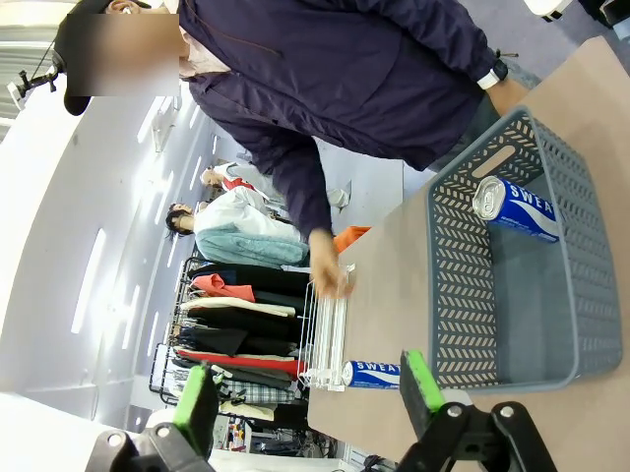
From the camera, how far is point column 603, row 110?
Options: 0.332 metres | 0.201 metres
0.332 metres
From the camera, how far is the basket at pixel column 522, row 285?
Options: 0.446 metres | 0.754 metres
0.446 metres
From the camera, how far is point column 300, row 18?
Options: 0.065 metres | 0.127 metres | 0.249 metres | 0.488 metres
0.488 metres
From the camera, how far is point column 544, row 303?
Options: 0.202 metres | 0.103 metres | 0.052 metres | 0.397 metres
0.397 metres
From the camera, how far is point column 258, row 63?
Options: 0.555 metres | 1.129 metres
0.555 metres
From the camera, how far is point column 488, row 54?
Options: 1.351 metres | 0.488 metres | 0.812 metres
0.488 metres
